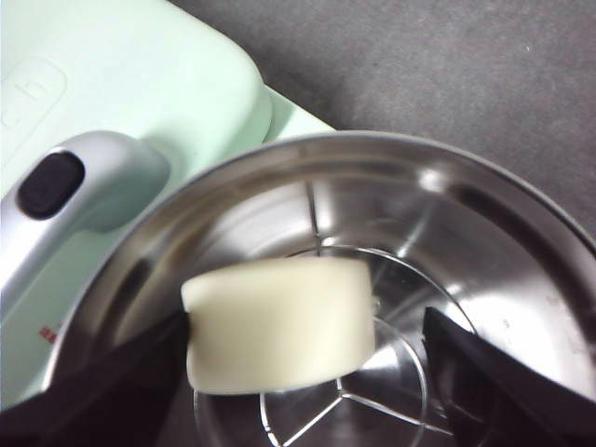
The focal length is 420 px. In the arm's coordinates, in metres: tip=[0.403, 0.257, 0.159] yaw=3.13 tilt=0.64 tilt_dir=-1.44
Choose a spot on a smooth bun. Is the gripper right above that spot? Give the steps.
Smooth bun: pixel (280, 336)
Going straight down, the gripper lands at: (308, 323)
Offset right in the picture: about -0.007 m
Offset up in the picture: about -0.004 m
Picture right, in the arm's axes = (cos(yaw), sin(yaw)) = (cos(3.13), sin(3.13)) = (-1.000, 0.012)
Picture up, in the arm's axes = (-sin(yaw), cos(yaw)) = (-0.012, -1.000)
Move = offset right * picture right + offset up * picture up = -0.007 * (-1.000, 0.012) + (-0.004) * (-0.012, -1.000) = (0.007, 0.004) m
Goal = tip + move = (0.403, 0.257) + (0.007, 0.004) = (0.410, 0.261) m
Distance to move = sqrt(0.007^2 + 0.004^2) = 0.008 m
Lined up (within 0.02 m)? 0.008 < 0.02, so yes
